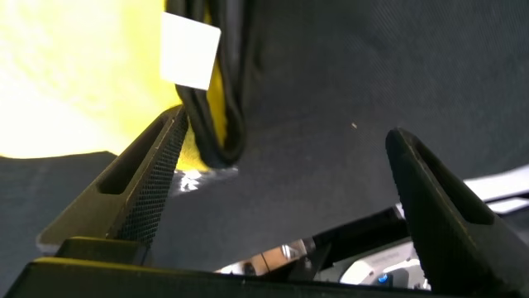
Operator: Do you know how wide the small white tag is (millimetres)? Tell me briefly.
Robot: The small white tag measures 27 mm across.
